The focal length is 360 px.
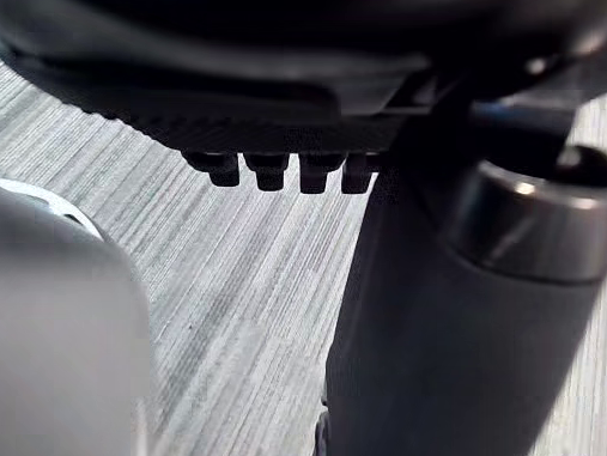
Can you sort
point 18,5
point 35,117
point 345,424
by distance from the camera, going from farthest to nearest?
1. point 35,117
2. point 345,424
3. point 18,5

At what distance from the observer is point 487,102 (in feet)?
0.160

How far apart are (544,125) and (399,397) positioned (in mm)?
54

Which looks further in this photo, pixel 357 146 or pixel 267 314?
pixel 267 314

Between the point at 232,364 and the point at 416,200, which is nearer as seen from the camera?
the point at 416,200

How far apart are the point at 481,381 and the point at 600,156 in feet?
0.132

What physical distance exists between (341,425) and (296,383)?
1.844 feet

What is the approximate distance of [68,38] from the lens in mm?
47

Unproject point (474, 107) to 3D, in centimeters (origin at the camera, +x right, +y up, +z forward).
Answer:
(2.3, 1.6, 4.9)

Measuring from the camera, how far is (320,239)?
0.691 meters

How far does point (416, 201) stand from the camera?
0.181 ft

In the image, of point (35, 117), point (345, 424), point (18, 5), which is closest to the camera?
point (18, 5)

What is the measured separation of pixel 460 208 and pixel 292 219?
0.619 m

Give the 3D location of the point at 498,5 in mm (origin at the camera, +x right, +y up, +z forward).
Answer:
(22, 25, 41)

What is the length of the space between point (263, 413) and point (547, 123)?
0.605 meters

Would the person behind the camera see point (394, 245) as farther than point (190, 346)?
No

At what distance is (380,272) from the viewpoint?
64 millimetres

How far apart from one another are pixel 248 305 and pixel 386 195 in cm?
55.1

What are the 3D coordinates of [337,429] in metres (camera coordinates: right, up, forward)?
(0.008, -0.048, 0.083)

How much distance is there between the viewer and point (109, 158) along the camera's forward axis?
20.71 inches

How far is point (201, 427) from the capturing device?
1.658ft

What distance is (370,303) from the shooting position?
67 mm

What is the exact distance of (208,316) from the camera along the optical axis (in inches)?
21.54
